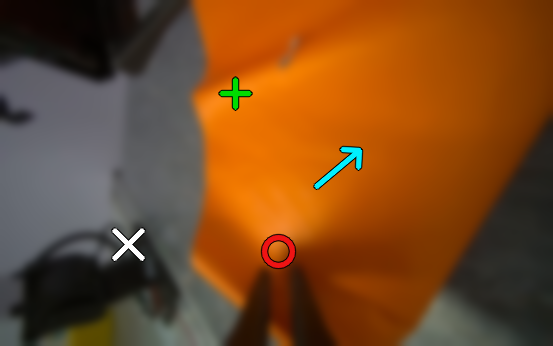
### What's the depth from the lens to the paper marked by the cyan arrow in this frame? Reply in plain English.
The camera is 79 millimeters from the paper marked by the cyan arrow.

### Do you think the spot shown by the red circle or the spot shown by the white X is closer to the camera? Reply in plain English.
The spot shown by the red circle is in front.

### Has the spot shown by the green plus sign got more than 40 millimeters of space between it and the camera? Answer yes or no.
yes

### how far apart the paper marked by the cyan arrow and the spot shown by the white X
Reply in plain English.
Best guess: 491 millimeters.

